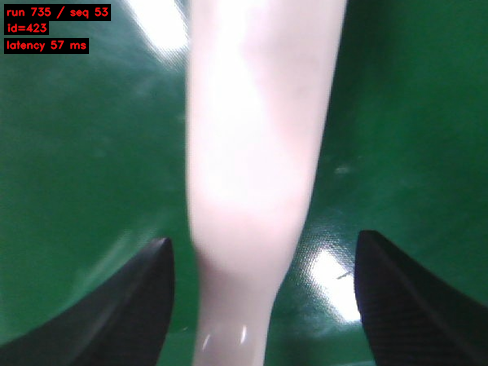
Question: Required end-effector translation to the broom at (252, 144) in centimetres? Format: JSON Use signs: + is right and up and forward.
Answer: {"right_cm": -0.3, "up_cm": 3.6, "forward_cm": 0.6}

